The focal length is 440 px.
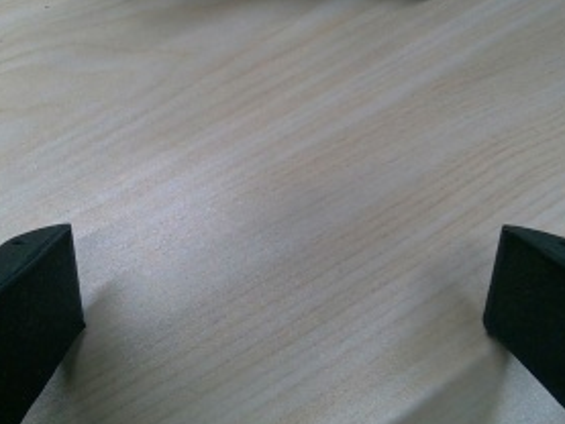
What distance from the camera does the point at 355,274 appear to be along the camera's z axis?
0.14 metres

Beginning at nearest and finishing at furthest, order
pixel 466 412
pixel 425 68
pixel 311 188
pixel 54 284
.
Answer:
pixel 54 284 < pixel 466 412 < pixel 311 188 < pixel 425 68

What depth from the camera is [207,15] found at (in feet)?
0.64

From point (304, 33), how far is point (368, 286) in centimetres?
11.6

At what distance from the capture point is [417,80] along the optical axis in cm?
18.4

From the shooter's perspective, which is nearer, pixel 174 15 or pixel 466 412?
pixel 466 412

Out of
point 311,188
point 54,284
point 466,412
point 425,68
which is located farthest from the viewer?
point 425,68

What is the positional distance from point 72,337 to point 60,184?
0.200ft

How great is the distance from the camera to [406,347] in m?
0.13

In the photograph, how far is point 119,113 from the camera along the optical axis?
16.4 cm

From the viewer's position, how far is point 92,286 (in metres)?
0.13

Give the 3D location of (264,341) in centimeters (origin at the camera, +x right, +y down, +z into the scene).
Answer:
(-0.5, 3.7, 12.6)

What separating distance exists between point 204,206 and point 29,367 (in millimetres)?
79

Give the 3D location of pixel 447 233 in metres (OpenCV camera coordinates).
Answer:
(0.053, 0.007, 0.149)

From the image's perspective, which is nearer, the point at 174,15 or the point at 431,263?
the point at 431,263

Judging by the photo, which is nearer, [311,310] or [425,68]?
[311,310]

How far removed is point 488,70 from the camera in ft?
0.62

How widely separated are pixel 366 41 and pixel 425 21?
0.102 ft

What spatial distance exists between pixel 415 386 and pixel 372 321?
2.1 centimetres

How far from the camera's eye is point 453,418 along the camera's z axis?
0.396ft

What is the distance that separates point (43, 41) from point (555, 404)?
222 mm

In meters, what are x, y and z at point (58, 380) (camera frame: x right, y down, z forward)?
(-0.062, 0.046, 0.115)

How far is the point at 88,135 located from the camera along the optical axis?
0.16 m
